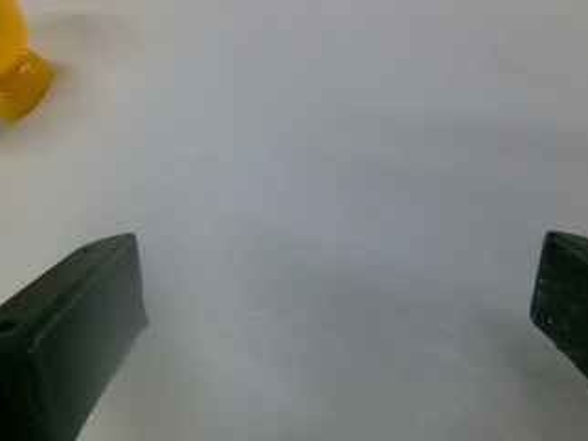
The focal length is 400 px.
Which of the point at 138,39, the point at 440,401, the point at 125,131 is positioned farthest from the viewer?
the point at 138,39

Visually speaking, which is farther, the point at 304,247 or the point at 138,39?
the point at 138,39

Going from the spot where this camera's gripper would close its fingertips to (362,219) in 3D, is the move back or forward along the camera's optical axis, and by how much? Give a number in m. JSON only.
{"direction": "forward", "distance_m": 0.031}

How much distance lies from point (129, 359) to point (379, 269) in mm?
91

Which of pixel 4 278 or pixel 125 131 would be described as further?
pixel 125 131

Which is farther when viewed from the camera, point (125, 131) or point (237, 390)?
point (125, 131)

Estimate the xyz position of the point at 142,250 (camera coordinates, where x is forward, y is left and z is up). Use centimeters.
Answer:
(16.1, 6.1, -1.2)

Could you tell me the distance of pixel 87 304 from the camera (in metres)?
0.071

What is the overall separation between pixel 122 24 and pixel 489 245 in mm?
263

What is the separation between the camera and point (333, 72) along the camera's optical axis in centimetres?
18.7

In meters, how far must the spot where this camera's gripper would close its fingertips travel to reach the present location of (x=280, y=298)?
0.033

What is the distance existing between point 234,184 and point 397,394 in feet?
0.329

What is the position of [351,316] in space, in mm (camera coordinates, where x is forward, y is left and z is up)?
(126, -18, -31)

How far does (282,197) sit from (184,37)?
0.458 ft

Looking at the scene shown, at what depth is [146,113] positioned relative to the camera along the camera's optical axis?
207mm

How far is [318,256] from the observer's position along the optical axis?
140 millimetres

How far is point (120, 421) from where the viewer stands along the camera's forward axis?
0.416ft

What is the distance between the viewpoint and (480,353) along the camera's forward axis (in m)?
0.112

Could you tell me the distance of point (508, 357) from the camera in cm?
11.0

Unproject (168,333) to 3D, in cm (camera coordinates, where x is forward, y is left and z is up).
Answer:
(13.9, 4.4, -3.9)

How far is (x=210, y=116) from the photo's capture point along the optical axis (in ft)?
0.632

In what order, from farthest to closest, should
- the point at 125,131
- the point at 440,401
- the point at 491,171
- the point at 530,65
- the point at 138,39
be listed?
the point at 138,39, the point at 125,131, the point at 530,65, the point at 491,171, the point at 440,401

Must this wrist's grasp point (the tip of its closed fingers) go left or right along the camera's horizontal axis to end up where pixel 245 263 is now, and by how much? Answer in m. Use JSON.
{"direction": "left", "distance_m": 0.028}

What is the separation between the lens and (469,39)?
17.6 cm

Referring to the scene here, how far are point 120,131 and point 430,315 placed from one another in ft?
0.567

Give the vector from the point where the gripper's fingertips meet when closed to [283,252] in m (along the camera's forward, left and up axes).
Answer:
(0.032, 0.014, -0.003)
